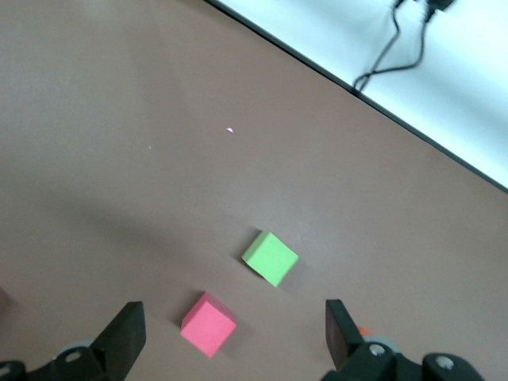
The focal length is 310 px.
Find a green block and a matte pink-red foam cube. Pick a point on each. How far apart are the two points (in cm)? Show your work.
Green block: at (271, 258), depth: about 47.0 cm
Matte pink-red foam cube: at (209, 323), depth: about 44.9 cm
Gap across the image: about 13.0 cm
Depth gap = 47.0 - 44.9 = 2.1 cm
Straight-line distance = sqrt(gap across the image^2 + depth gap^2) = sqrt(13.0^2 + 2.1^2) = 13.2 cm
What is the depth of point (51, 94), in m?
0.504
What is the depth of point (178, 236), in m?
0.511
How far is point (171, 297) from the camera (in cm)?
50.1
